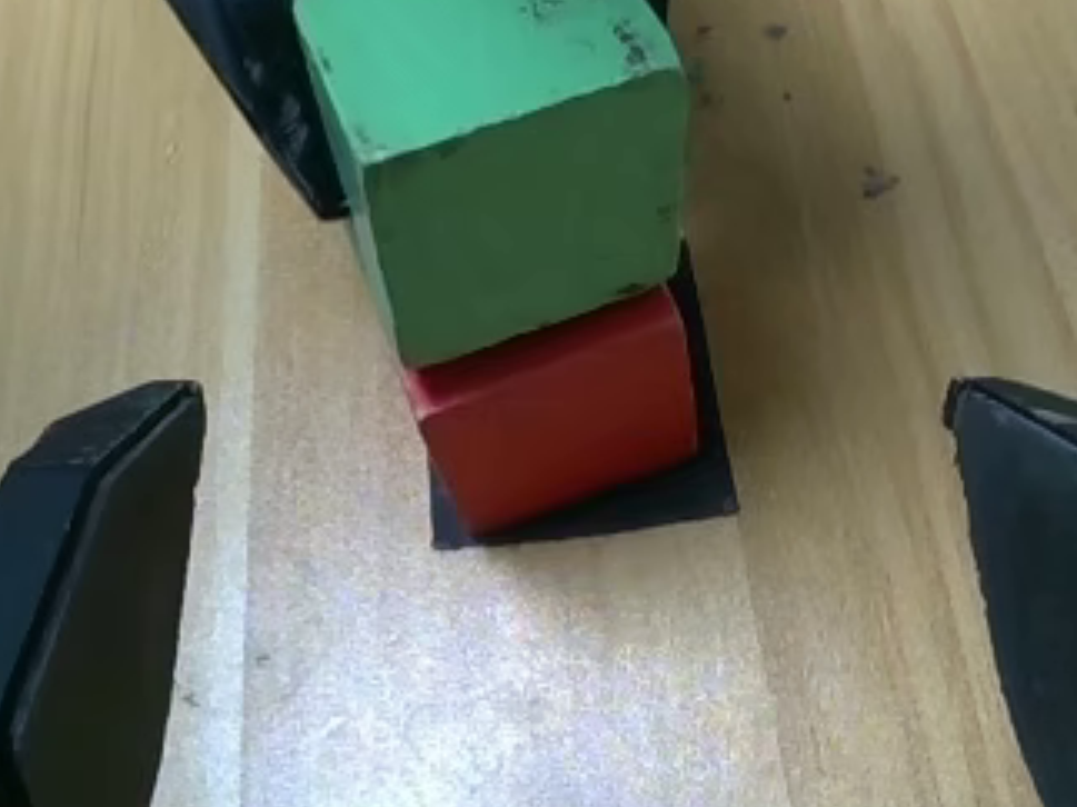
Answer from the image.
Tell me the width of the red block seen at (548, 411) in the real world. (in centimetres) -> 4.0 cm.
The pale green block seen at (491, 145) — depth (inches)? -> 6.0 in.
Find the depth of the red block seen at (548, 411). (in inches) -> 7.4 in.
